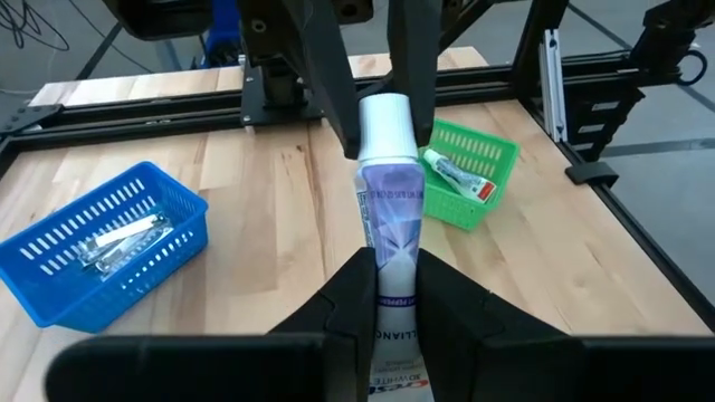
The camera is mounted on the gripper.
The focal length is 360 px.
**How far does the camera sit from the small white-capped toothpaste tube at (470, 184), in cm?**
Around 40.9 cm

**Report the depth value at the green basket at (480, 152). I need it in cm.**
Around 42.9 cm

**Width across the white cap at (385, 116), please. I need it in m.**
Around 0.014 m

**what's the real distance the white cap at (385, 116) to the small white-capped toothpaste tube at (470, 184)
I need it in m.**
Around 0.335 m

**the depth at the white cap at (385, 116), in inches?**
Around 3.8 in

